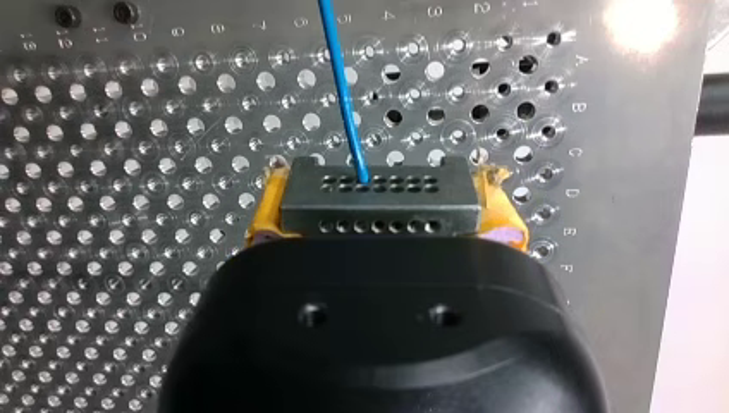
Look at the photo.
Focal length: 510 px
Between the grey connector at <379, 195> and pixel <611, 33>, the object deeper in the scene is pixel <611, 33>.
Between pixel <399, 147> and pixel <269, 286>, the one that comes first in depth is pixel <269, 286>.
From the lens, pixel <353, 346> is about 2.7 inches away.
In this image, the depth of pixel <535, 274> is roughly 3.3 inches.
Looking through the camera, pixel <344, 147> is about 10.0 inches away.
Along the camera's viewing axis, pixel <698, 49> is 8.5 inches out.
